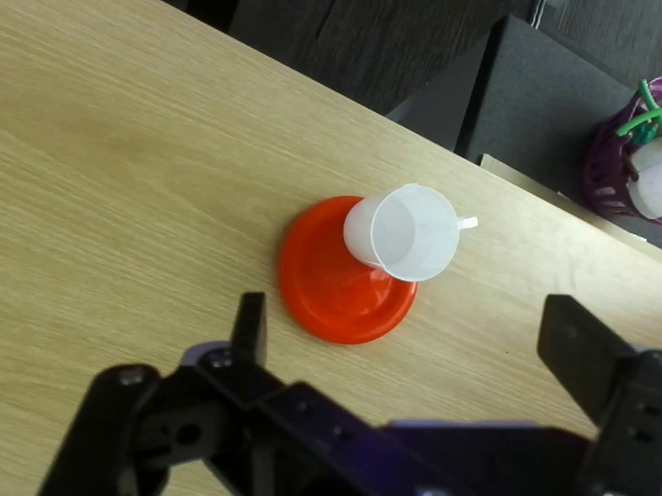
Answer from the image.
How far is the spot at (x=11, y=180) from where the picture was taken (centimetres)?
37.7 centimetres

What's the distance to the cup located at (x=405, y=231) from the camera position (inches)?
15.7 inches

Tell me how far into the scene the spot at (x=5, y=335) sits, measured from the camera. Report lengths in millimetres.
366 millimetres

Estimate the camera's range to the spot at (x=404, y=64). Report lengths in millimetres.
1481 millimetres

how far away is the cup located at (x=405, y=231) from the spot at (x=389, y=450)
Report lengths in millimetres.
327 millimetres

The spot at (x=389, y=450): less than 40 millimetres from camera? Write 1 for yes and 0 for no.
0

